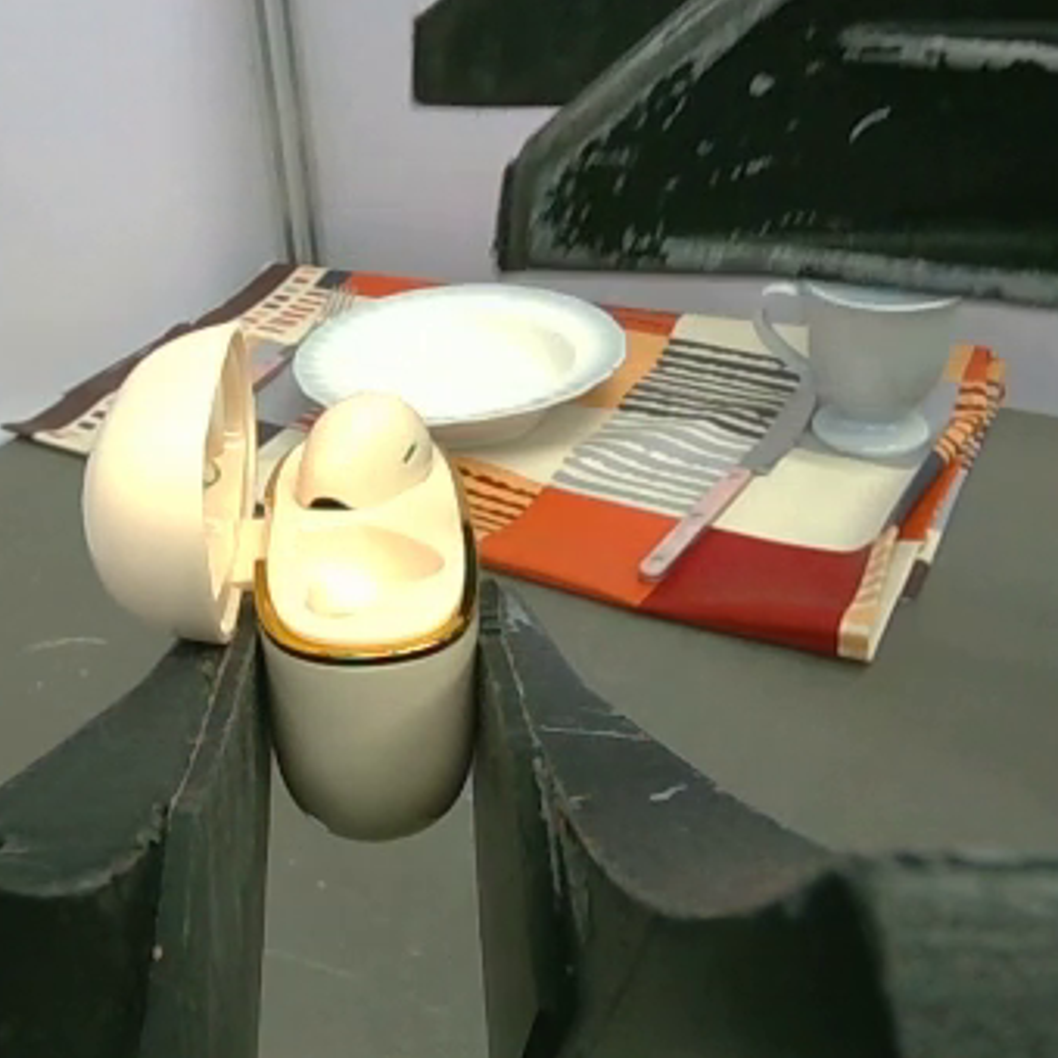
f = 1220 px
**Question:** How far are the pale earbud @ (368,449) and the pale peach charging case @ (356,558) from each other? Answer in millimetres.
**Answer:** 16 millimetres.

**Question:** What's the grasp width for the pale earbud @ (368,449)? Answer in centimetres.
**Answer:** 1.5 centimetres.

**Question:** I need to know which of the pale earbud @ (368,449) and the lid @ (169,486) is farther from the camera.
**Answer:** The pale earbud.

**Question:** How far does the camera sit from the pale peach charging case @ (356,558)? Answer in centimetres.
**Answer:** 12.4 centimetres.

